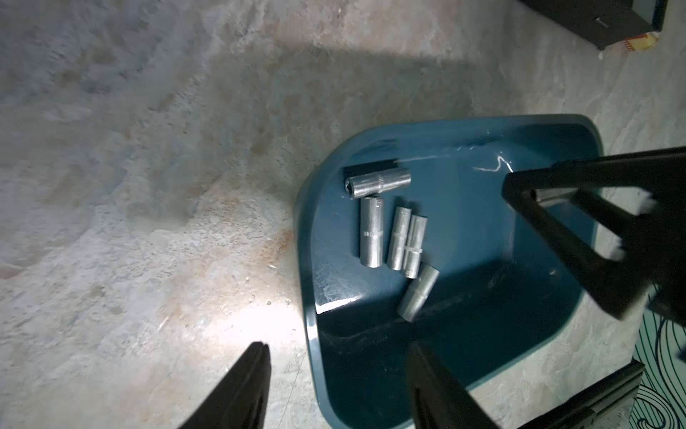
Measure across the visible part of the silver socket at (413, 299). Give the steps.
Actual size: about 4.7 cm
Opposite edges: (403, 318), (431, 266)
Size in pixels = sqrt((431 - 403)^2 + (318 - 266)^2) = 59 px
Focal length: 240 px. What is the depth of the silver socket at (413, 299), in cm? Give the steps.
Depth = focal length * actual size / size in pixels = 240 * 4.7 / 59 = 19.1 cm
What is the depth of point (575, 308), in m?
0.200
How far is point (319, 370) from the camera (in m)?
0.118
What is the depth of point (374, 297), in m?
0.199
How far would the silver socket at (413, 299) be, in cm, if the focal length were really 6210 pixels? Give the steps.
Depth = focal length * actual size / size in pixels = 6210 * 4.7 / 59 = 494.7 cm
